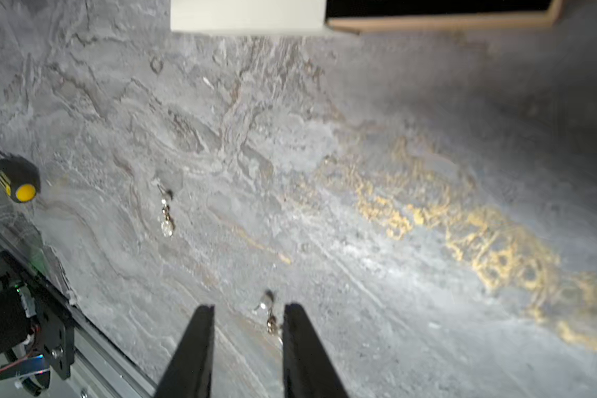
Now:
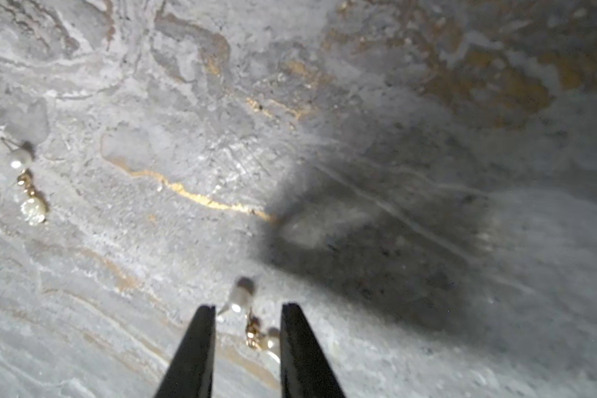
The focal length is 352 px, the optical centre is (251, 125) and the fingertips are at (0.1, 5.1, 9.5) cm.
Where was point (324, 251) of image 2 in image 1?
[310, 283]
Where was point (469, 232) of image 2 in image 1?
[379, 288]
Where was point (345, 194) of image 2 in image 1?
[321, 254]
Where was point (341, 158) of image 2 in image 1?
[320, 234]
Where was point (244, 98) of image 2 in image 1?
[277, 194]
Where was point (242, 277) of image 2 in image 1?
[268, 290]
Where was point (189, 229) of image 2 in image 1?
[244, 256]
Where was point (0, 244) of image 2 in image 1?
[144, 243]
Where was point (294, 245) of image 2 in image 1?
[296, 277]
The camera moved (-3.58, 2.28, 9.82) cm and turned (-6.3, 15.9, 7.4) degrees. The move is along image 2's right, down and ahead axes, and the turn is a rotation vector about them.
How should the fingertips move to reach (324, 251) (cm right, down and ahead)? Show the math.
Same point in image 1: (310, 283)
Lens distortion: small
Without the rotation = (310, 283) rotated by (6.3, -15.9, -7.4) degrees = (228, 234)
Shift in x = 228 - 324 = -96 px
Pixels from centre = 228 - 251 = -23 px
Depth = (focal length * move right - pixels from centre * move ahead) / shift = (352 * (-3.58) - (-23) * 9.82) / (-96) = (-1260.16 - (-225.86)) / (-96) = -1034.3 / (-96) = 10.8 cm
Right of the camera ~ 2.2 cm
Down from the camera ~ 3.6 cm
Offset = (right, down, depth) - fingertips = (2.2, 3.6, 10.8) - (0.1, 5.1, 9.5) = (2.1, -1.5, 1.3) cm
Is that point where the fingertips would close? no
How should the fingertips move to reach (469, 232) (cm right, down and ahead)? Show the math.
Same point in image 1: (379, 288)
Lens distortion: small
Without the rotation = (379, 288) rotated by (6.3, -15.9, -7.4) degrees = (289, 225)
Shift in x = 289 - 469 = -180 px
Pixels from centre = 289 - 251 = 38 px
Depth = (focal length * move right - pixels from centre * move ahead) / shift = (352 * (-3.58) - 38 * 9.82) / (-180) = (-1260.16 - 373.16) / (-180) = -1633.32 / (-180) = 9.1 cm
Right of the camera ~ 5.6 cm
Down from the camera ~ 2.6 cm
Offset = (right, down, depth) - fingertips = (5.6, 2.6, 9.1) - (0.1, 5.1, 9.5) = (5.5, -2.5, -0.4) cm
Is that point where the fingertips would close? no
